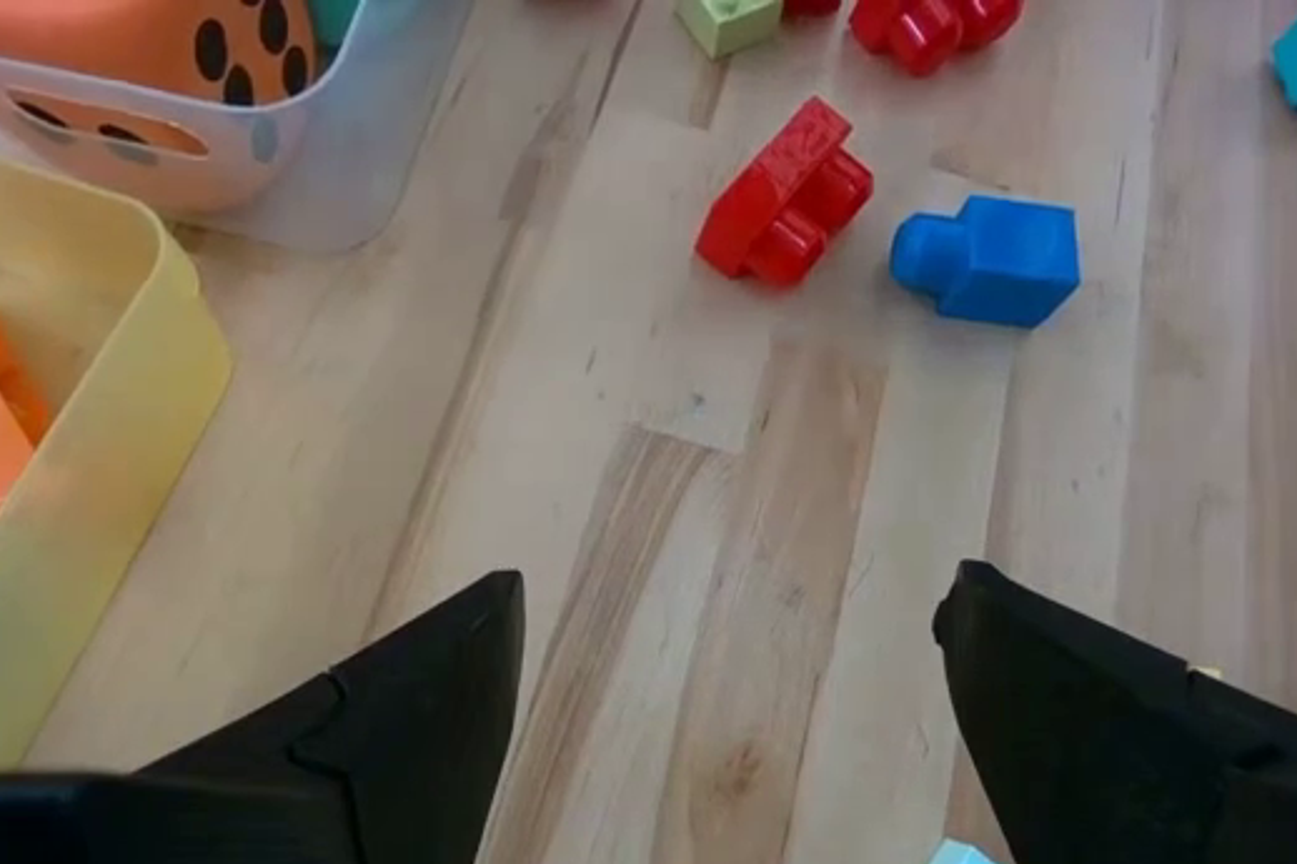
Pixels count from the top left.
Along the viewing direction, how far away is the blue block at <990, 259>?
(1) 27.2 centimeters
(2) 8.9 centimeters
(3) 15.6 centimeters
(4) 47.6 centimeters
1
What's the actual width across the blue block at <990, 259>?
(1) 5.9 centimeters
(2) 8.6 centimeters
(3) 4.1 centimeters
3
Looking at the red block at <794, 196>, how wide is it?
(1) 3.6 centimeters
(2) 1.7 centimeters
1
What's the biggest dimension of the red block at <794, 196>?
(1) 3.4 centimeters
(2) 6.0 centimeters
2
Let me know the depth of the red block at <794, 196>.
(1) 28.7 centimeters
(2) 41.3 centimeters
1
